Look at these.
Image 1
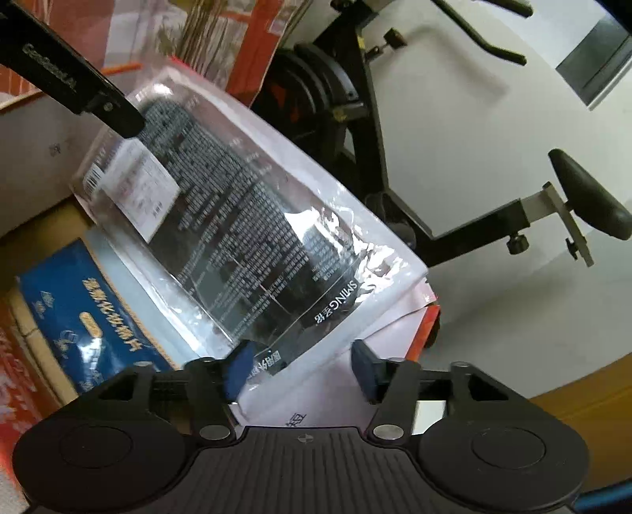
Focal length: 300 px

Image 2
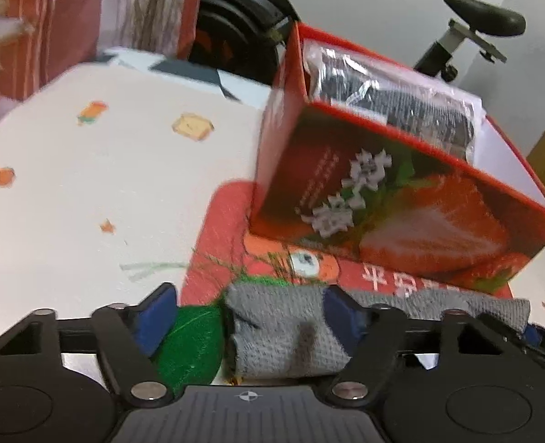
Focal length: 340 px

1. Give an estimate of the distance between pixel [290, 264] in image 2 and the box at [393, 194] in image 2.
That's roughly 97 millimeters.
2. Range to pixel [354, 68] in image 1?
553 millimeters from the camera.
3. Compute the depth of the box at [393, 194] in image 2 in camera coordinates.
It's about 238 millimeters away.
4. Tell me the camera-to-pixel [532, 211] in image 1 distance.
The depth is 456 millimeters.
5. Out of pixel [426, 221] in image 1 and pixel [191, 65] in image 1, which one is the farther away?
Pixel [426, 221] in image 1 is the more distant one.
